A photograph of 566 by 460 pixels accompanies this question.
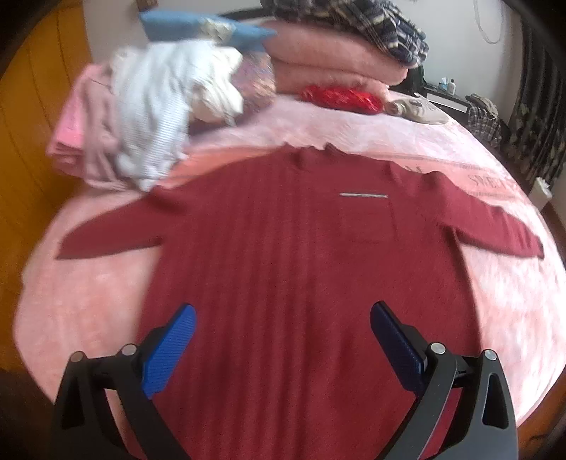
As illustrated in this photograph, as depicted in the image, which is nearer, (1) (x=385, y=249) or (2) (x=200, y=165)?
(1) (x=385, y=249)

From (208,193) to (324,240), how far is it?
0.752 feet

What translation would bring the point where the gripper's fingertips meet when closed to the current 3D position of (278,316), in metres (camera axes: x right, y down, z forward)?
(-0.005, 0.053, 0.113)

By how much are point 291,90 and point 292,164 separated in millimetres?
581

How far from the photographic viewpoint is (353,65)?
0.589 meters

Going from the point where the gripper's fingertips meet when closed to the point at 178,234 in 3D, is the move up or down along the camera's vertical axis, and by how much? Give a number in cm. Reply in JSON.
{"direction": "up", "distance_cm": 4.6}

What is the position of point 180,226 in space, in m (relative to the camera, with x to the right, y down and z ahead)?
(-0.171, -0.024, 0.335)

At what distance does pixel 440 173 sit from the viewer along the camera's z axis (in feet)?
1.175

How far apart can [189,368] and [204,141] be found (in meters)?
0.565

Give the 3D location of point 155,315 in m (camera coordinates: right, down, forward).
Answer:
(-0.170, 0.099, 0.242)

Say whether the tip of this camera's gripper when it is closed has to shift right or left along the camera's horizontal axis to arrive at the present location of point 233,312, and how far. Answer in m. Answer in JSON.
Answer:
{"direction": "left", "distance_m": 0.059}

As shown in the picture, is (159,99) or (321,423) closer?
(321,423)

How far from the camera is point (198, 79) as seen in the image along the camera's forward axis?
1.246 ft

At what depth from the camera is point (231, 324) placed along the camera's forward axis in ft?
0.786

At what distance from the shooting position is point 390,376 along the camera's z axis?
0.190m

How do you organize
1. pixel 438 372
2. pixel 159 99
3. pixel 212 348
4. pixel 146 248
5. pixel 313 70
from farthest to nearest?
pixel 313 70 > pixel 159 99 > pixel 146 248 > pixel 212 348 > pixel 438 372

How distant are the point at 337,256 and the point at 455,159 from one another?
52.0 centimetres

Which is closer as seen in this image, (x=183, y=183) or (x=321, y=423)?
(x=321, y=423)

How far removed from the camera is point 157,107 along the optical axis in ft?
1.220

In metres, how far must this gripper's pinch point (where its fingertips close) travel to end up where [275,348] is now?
0.125

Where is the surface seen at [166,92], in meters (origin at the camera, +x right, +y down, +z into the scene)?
(-0.275, -0.350, 0.368)

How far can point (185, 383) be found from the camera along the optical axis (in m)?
0.196

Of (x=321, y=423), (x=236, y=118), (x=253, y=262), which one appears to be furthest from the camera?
(x=236, y=118)

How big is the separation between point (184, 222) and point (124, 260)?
0.139 metres

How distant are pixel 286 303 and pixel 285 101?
0.766 m

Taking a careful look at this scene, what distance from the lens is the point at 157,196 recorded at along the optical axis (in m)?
0.388

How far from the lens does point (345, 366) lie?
20.6 cm
